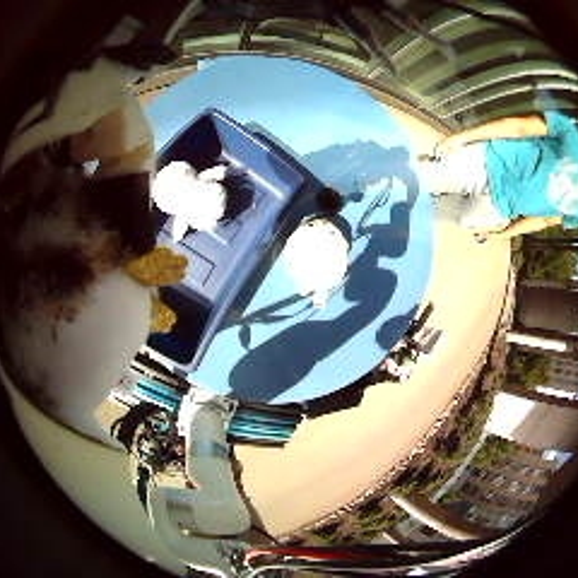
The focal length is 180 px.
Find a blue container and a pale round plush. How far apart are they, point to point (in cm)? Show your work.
Blue container: pixel (227, 256), depth ≈ 34.3 cm
Pale round plush: pixel (316, 251), depth ≈ 32.7 cm
Offset in the image plane ≈ 17.7 cm
Depth offset = 34.3 − 32.7 = 1.6 cm
Straight-line distance = √(offset in the image plane² + depth offset²) = √(17.7² + 1.6²) = 17.8 cm
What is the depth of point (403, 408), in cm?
209.6
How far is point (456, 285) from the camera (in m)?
2.494
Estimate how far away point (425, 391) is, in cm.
234.5
